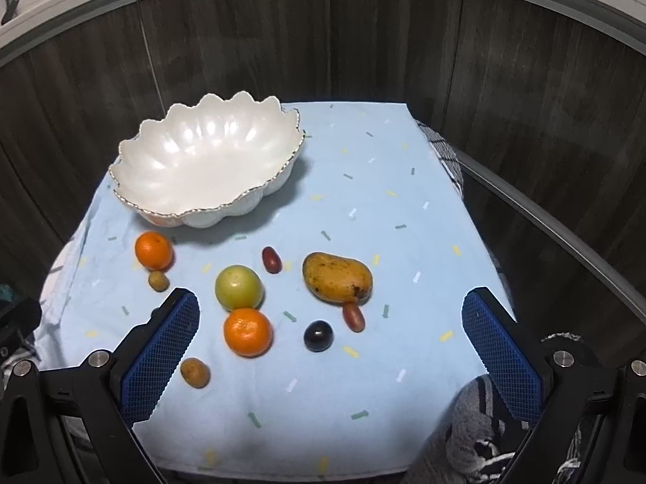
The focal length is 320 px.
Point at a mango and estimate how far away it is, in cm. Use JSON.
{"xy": [332, 278], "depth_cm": 29.5}
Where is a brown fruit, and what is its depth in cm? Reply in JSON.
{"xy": [194, 369], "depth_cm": 23.6}
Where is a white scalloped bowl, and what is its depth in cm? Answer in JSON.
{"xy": [200, 166], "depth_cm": 46.9}
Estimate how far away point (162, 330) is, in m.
0.08
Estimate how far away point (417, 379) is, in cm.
24.4
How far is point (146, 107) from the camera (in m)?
0.59
